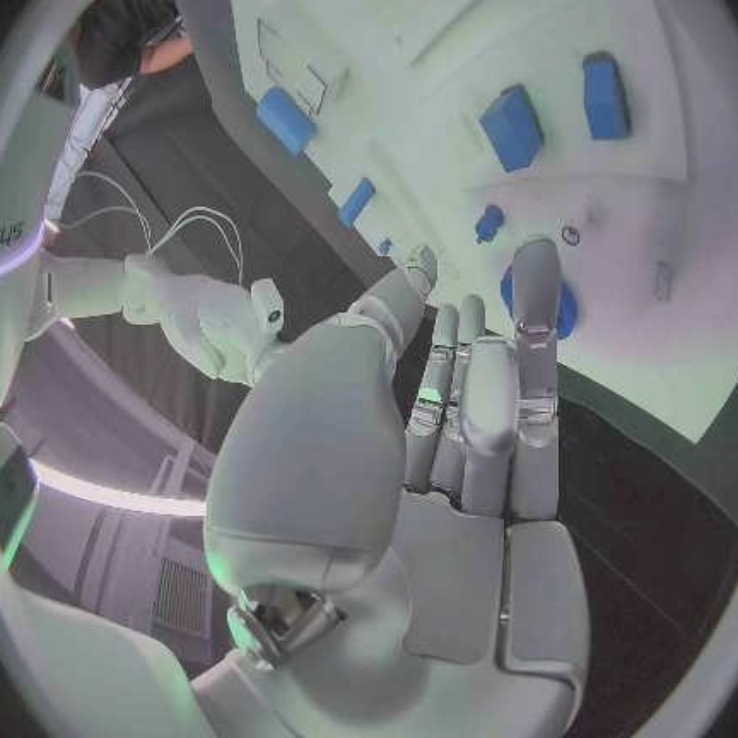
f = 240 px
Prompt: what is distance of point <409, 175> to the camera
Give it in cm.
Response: 15.7 centimeters

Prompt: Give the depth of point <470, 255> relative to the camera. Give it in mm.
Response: 171 millimeters

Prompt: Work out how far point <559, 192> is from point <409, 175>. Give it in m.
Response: 0.117 meters

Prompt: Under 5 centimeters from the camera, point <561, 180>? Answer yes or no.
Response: no

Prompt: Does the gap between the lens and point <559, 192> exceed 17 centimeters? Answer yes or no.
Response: no

